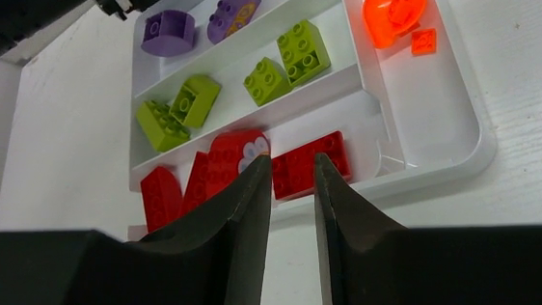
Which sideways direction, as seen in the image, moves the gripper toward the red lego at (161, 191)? left
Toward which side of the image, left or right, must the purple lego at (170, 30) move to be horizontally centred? right
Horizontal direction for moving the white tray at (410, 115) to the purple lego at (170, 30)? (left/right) left
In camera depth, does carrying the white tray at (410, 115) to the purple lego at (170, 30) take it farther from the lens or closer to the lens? farther
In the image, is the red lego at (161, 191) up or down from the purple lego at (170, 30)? down
